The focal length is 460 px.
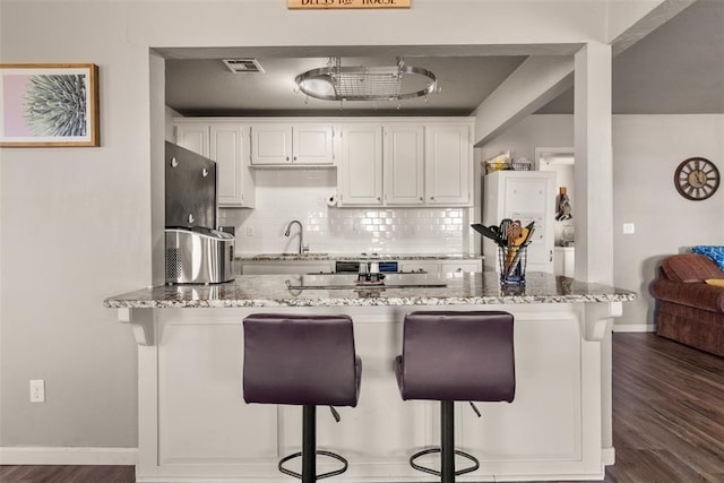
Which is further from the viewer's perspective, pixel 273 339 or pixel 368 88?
pixel 368 88

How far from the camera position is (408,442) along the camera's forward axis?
225 centimetres

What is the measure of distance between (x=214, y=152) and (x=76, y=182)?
2582 millimetres

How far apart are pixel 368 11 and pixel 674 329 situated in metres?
4.84

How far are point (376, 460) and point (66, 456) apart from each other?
1614 mm

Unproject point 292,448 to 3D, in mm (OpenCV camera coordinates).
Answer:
(-339, 1008, 2250)

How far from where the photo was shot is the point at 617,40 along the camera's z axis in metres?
2.29

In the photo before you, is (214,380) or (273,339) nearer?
(273,339)

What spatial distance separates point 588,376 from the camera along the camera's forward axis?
2277 millimetres

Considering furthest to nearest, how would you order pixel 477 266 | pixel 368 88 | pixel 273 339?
pixel 477 266 > pixel 368 88 > pixel 273 339

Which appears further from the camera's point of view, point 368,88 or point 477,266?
point 477,266

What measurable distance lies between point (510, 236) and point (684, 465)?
1.54m

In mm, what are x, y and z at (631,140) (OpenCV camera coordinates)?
(3245, -1211, 5559)

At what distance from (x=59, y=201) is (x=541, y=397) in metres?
2.63

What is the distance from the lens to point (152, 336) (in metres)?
2.23

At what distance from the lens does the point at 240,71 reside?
12.4 feet

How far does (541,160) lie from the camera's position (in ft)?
18.3

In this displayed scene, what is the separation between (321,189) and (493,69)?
231 cm

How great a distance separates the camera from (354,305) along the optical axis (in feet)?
6.69

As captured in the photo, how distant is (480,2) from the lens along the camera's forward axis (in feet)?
7.71

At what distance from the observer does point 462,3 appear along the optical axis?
2348 millimetres

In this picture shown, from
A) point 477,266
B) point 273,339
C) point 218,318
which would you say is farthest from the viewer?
point 477,266

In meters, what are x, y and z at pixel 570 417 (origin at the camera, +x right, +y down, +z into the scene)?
(1.03, 0.87, 2.28)
